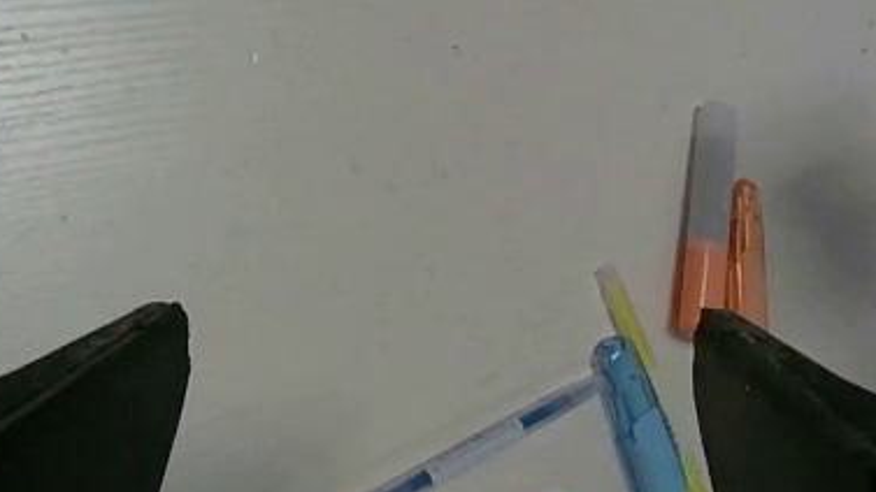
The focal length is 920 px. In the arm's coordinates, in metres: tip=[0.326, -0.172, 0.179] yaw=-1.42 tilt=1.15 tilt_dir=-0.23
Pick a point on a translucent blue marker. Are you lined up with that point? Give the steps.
Translucent blue marker: pixel (544, 411)
Spot straight below the gripper: (103, 332)
Offset right in the image ≈ 0.183 m
Offset up in the image ≈ -0.032 m
Image right, in the arm's axes = (cos(yaw), sin(yaw)) = (cos(-1.42), sin(-1.42)) = (0.150, -0.989)
Image up, in the arm's axes = (-sin(yaw), cos(yaw)) = (0.989, 0.150)
Move = offset right × image right + offset up × image up = 0.183 × (0.150, -0.989) + (-0.032) × (0.989, 0.150) = (-0.004, -0.186) m
Target = tip + move = (0.326, -0.172) + (-0.004, -0.186) = (0.322, -0.358) m
Distance to move = √((-0.004)² + (-0.186)²) = 0.186 m
Lined up (within 0.02 m)? 0.186 ≥ 0.02, so no
